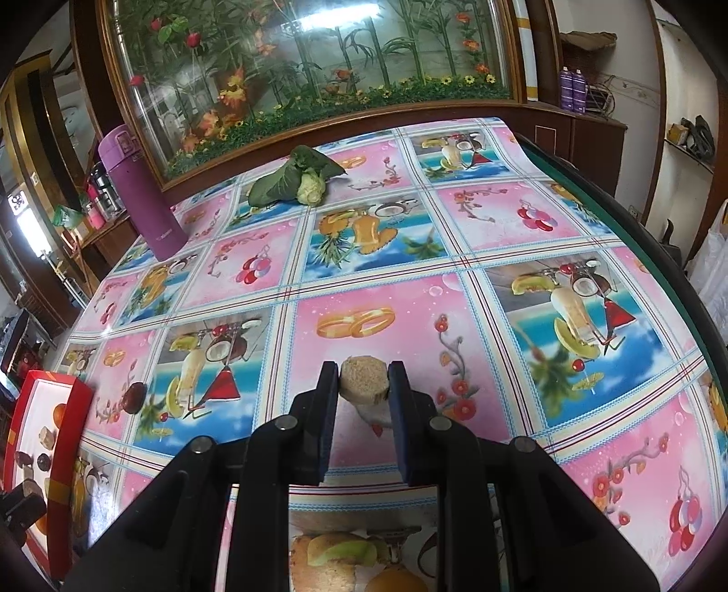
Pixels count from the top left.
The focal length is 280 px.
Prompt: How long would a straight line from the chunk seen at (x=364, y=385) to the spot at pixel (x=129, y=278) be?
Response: About 47.5 cm.

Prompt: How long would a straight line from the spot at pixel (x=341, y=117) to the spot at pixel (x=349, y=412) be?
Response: About 117.3 cm.

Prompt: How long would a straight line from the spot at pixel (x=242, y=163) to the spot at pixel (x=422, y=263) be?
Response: About 117.8 cm.

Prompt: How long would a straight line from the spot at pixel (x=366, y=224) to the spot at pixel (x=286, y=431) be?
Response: About 23.9 cm.

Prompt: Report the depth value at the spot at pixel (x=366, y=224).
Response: 28.1 cm from the camera.

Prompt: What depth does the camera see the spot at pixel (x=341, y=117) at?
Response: Its depth is about 98.2 cm.

